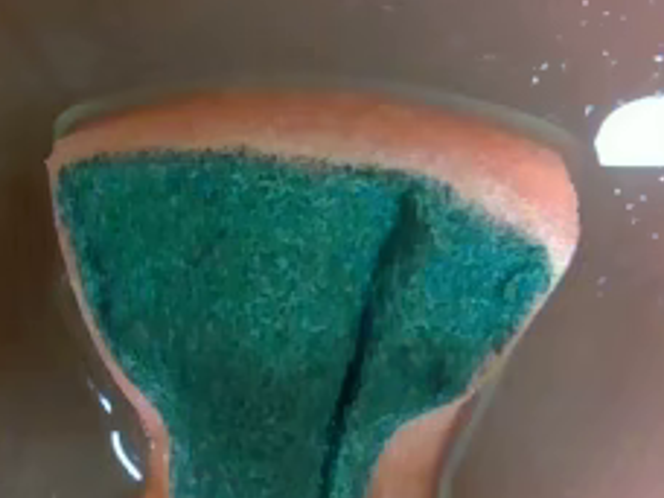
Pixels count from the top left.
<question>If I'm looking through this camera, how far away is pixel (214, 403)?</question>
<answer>~89 mm.</answer>
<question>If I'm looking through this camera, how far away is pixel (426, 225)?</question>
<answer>~86 mm.</answer>
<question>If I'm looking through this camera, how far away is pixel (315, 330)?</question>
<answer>~87 mm.</answer>
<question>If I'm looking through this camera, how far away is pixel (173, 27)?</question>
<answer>~106 mm.</answer>
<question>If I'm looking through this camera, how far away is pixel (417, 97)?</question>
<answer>~111 mm.</answer>
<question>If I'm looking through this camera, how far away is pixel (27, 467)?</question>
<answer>~116 mm.</answer>
